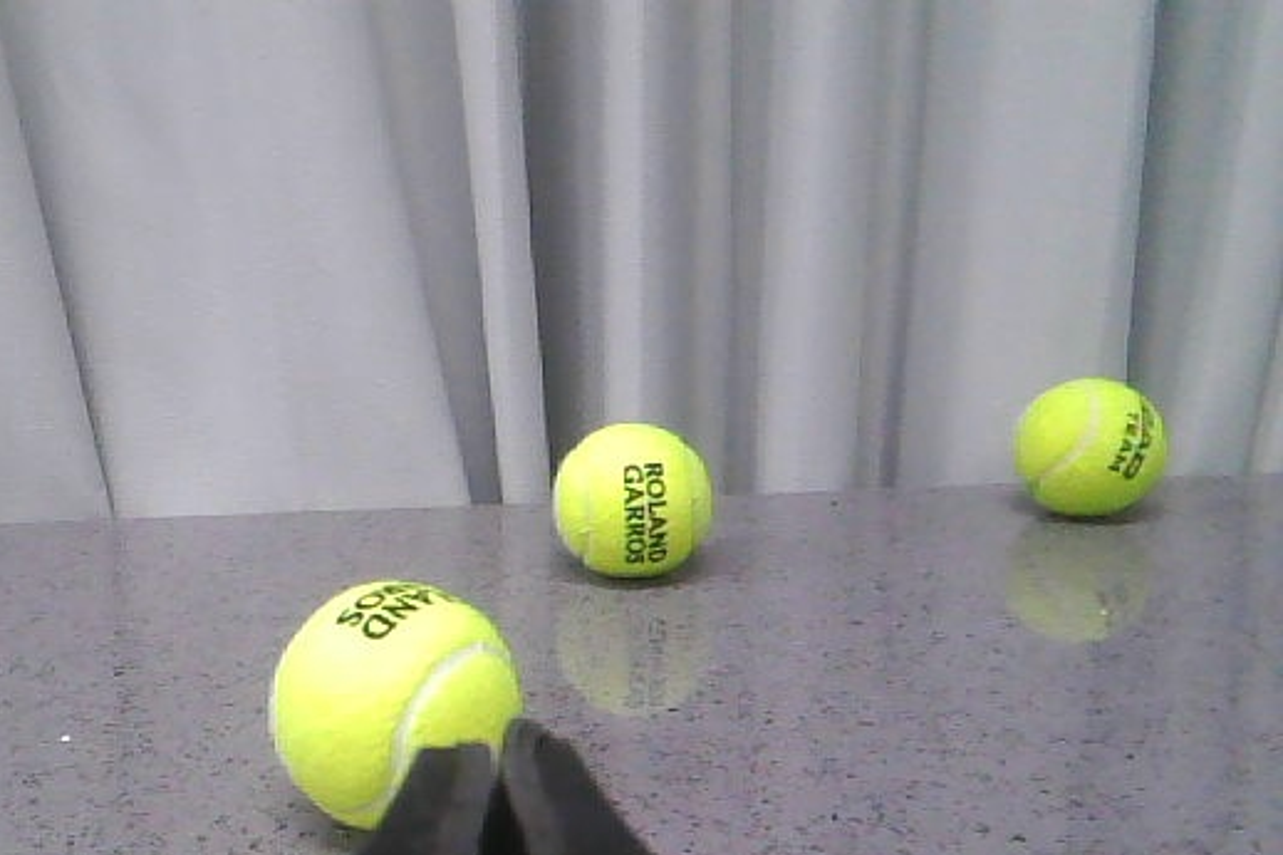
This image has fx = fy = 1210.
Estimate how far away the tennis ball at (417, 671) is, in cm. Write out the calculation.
Physical size ≈ 6.7 cm
Opposite edges: (281, 757), (493, 624)
Size in pixels = √((493 − 281)² + (757 − 624)²) = 250 px
Depth = focal length × physical size ÷ size in pixels = 1210 × 6.7 ÷ 250 = 32.4 cm
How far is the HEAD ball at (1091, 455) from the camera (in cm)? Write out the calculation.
Physical size ≈ 6.6 cm
Opposite edges: (1091, 377), (1091, 519)
Size in pixels = 519 − 377 = 142 px
Depth = focal length × physical size ÷ size in pixels = 1210 × 6.6 ÷ 142 = 56.2 cm
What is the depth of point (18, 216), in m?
0.62
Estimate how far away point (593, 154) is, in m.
0.64
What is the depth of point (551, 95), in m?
0.63
